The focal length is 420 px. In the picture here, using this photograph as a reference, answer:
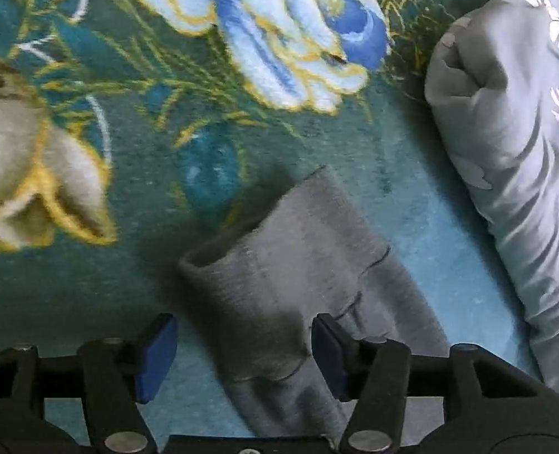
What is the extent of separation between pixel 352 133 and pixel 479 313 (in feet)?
0.605

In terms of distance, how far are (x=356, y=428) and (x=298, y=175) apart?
16.7 centimetres

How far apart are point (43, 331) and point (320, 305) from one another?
11.9 cm

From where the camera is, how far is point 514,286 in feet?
1.076

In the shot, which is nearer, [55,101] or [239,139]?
[55,101]

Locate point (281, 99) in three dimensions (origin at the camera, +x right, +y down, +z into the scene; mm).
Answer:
(2, -70, 222)

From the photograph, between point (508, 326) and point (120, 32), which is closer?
point (120, 32)

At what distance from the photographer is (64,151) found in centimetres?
15.3

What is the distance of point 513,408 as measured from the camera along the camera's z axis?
65 millimetres

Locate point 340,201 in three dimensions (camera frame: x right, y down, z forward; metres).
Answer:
(0.029, -0.012, 0.193)

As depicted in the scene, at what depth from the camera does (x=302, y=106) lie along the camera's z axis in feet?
0.753

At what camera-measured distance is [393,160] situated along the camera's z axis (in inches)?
10.52

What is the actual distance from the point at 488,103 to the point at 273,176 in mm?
155

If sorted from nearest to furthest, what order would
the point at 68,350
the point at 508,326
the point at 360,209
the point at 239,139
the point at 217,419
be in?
1. the point at 68,350
2. the point at 217,419
3. the point at 239,139
4. the point at 360,209
5. the point at 508,326

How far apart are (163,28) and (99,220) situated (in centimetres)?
10.3

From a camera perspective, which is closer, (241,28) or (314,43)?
(241,28)

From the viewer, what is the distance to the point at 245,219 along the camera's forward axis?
0.198 metres

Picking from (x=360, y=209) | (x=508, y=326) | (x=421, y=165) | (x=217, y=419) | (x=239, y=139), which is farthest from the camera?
(x=508, y=326)

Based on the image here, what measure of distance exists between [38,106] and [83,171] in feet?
0.116

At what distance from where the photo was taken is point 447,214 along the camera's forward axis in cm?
29.4

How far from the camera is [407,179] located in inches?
10.74

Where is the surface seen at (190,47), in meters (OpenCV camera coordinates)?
(-0.044, -0.092, 0.194)

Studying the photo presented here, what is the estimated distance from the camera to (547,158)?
0.268 meters
